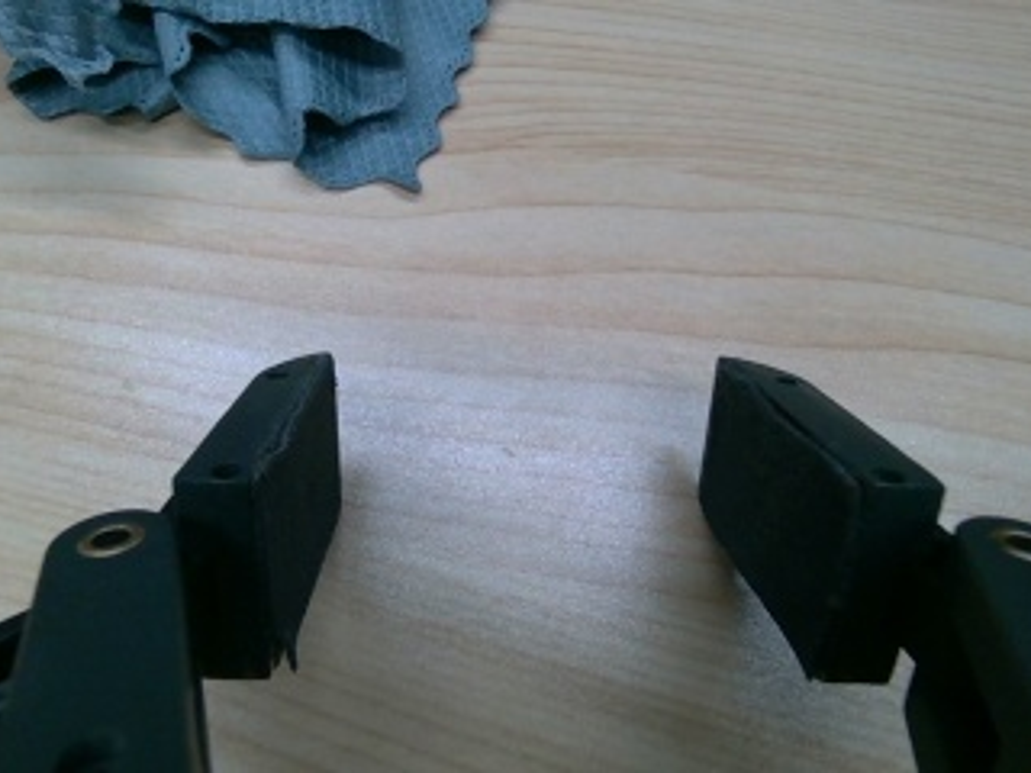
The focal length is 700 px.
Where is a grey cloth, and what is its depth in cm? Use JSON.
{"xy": [252, 66], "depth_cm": 14.6}
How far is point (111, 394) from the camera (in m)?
0.115
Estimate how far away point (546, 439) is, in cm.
11.1
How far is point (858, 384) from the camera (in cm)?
11.7
